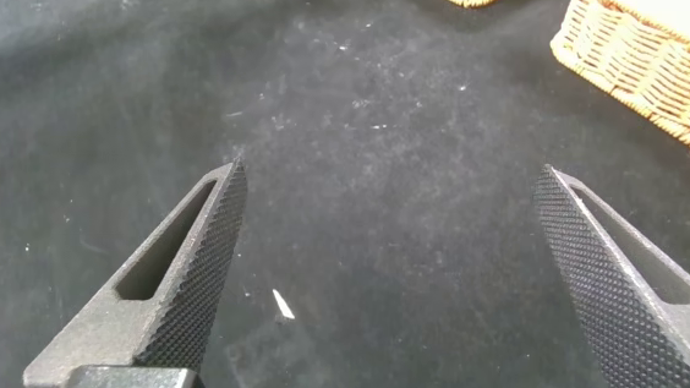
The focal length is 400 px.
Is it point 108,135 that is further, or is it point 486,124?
point 108,135

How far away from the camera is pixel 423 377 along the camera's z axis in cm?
21.0

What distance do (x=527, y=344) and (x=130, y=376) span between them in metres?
0.201

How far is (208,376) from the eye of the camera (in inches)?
9.01

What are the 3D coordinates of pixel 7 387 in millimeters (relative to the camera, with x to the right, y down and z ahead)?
(-204, 117, 246)

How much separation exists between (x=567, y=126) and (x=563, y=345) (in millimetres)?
153

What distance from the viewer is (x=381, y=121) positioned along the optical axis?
0.306 meters

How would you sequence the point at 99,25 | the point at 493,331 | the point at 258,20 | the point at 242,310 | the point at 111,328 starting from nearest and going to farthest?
the point at 111,328 → the point at 493,331 → the point at 242,310 → the point at 258,20 → the point at 99,25

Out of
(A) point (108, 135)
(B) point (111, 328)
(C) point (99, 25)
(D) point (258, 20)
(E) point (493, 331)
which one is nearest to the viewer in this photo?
(B) point (111, 328)

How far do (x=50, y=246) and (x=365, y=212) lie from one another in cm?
23.1

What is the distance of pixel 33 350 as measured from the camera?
25.6cm

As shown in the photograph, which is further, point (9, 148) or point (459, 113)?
point (9, 148)

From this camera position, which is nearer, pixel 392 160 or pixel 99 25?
pixel 392 160

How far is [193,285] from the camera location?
9.6 centimetres

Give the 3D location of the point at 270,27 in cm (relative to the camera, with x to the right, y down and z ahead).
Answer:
(-7.1, -16.2, 38.9)

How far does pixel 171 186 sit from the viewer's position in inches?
12.01

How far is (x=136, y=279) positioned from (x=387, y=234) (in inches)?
7.15

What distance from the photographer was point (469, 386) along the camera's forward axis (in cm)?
20.4

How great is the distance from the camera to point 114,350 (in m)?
0.074

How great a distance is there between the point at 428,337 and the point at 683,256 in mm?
154

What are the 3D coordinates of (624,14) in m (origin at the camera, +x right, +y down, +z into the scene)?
(0.179, -0.115, 0.245)

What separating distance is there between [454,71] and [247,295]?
0.764 feet

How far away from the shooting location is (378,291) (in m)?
0.238
